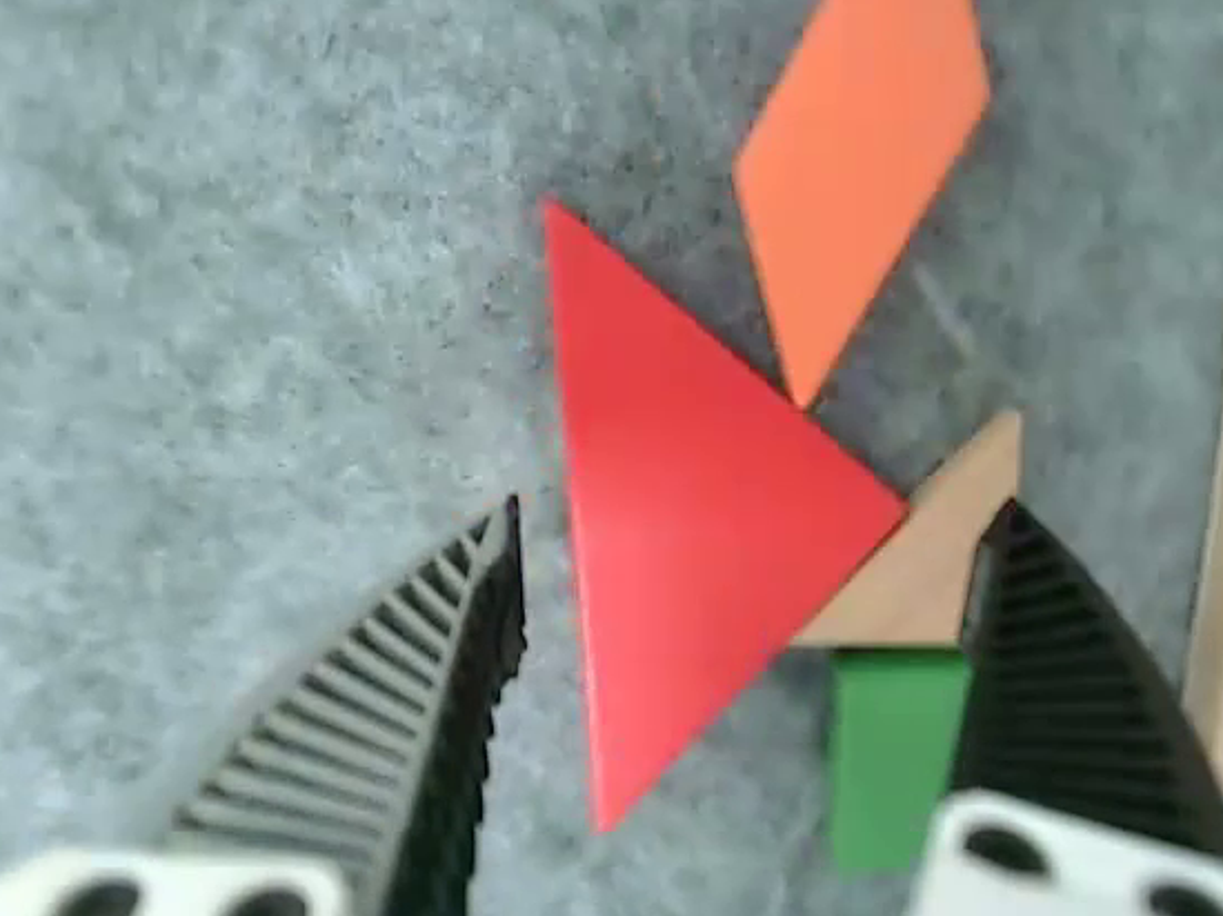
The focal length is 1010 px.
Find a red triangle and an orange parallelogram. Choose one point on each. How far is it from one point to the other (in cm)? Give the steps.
Red triangle: at (681, 563), depth ≈ 14.6 cm
Orange parallelogram: at (868, 125), depth ≈ 13.7 cm
Gap in the image plane ≈ 6.6 cm
Depth gap = 14.6 - 13.7 = 0.9 cm
Distance = √(gap in the image plane² + depth gap²) = √(6.6² + 0.9²) = 6.7 cm
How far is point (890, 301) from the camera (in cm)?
15.1
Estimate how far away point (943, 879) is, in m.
0.070
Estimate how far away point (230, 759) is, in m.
0.087
